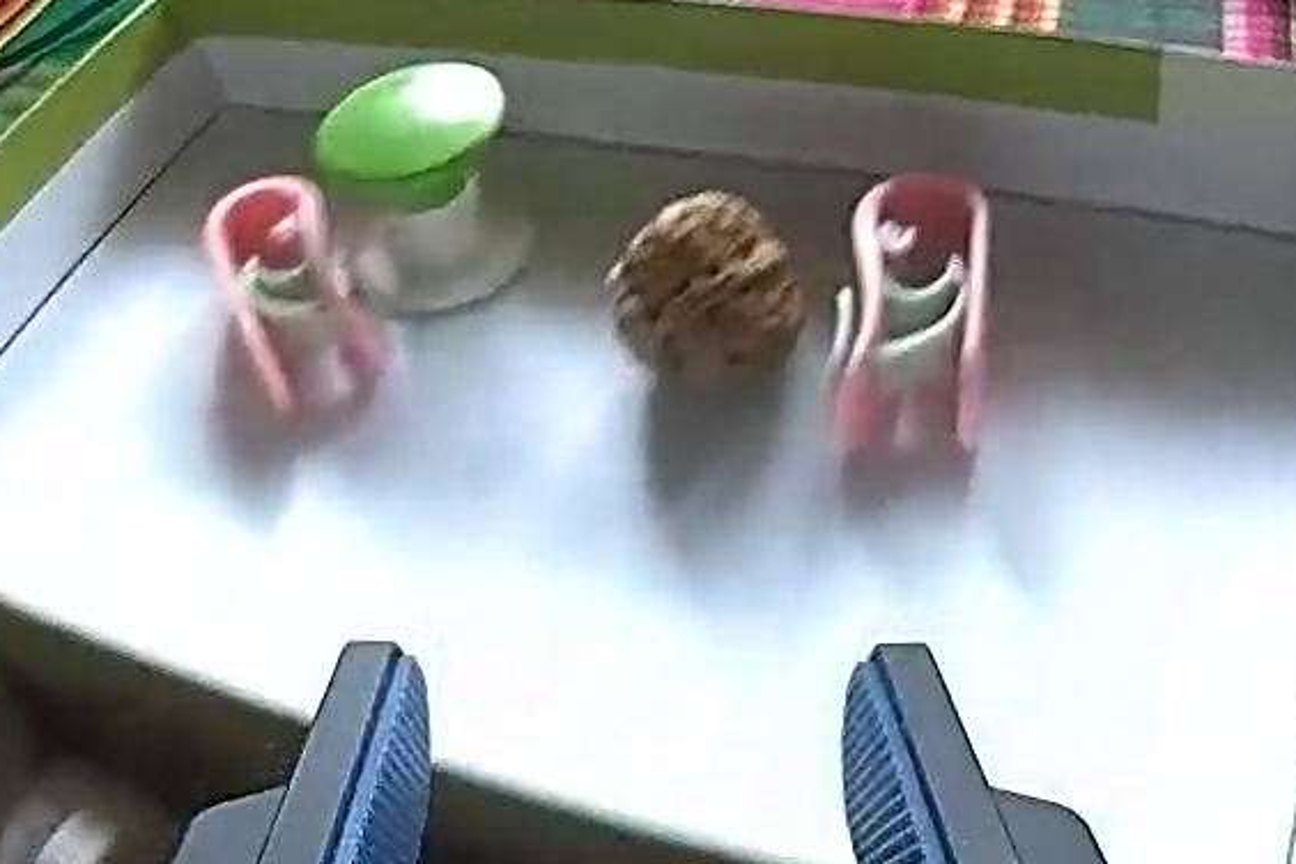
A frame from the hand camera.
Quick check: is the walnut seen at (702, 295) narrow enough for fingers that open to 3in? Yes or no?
Yes.

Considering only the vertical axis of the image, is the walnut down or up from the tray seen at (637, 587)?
Up.

